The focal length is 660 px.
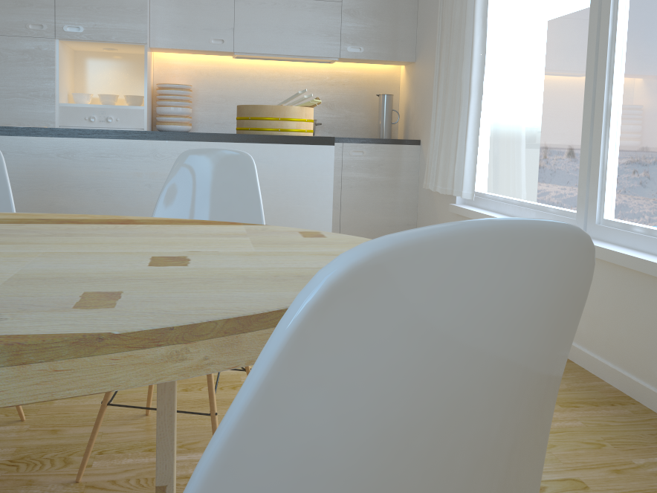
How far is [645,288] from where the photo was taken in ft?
8.09

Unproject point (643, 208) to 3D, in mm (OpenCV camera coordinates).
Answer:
(1246, -151, 2602)

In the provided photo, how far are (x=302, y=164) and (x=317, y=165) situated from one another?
7 centimetres

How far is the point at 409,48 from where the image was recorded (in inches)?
196

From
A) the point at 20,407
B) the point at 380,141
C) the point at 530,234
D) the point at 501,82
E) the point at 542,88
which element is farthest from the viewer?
the point at 380,141

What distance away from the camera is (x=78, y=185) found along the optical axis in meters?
2.81

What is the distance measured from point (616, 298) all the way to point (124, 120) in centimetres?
335

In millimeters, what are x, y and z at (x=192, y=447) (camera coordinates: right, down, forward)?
(-411, 605, 2045)

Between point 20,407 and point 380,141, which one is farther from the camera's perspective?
point 380,141

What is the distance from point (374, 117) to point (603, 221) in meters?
2.88

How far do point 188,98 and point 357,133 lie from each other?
141cm

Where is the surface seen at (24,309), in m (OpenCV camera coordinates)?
(-0.37, 0.08, 0.81)

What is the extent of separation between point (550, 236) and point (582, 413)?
7.13 feet

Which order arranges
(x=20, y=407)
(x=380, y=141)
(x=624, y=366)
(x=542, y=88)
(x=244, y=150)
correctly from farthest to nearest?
(x=380, y=141) > (x=542, y=88) > (x=244, y=150) > (x=624, y=366) > (x=20, y=407)

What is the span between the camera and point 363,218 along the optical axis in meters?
4.94

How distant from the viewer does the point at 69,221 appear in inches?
62.3

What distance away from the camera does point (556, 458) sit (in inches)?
80.8

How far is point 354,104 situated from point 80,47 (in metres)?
2.15

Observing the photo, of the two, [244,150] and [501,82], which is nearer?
[244,150]

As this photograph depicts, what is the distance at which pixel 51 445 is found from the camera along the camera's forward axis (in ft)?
6.65

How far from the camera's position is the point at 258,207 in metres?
2.08

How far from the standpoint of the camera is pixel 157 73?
16.5 ft

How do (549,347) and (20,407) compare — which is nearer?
(549,347)
